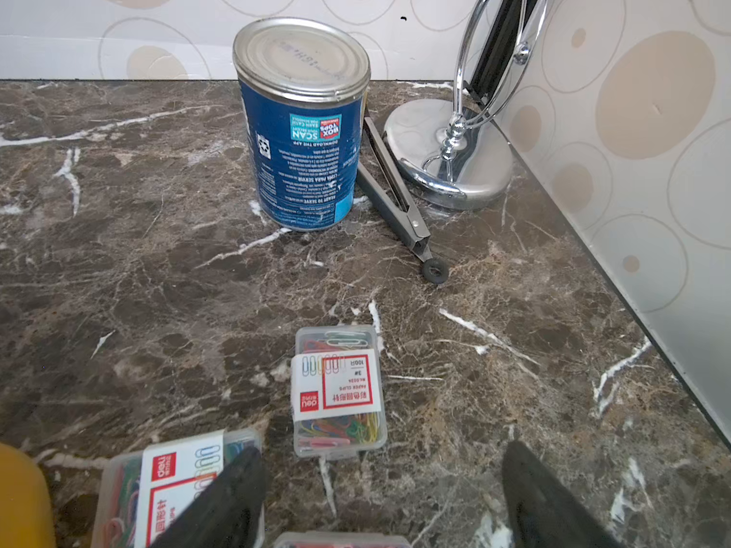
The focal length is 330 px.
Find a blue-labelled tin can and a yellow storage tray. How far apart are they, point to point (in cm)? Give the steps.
Blue-labelled tin can: at (303, 64), depth: about 19.8 cm
Yellow storage tray: at (6, 520), depth: about 12.1 cm
Difference across the image: about 22.5 cm
Depth difference = 19.8 - 12.1 = 7.7 cm
Distance = sqrt(difference across the image^2 + depth difference^2) = sqrt(22.5^2 + 7.7^2) = 23.8 cm
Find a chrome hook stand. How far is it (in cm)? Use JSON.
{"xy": [448, 144], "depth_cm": 33.7}
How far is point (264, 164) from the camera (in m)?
0.228
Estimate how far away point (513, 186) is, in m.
0.360
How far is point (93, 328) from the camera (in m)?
0.203
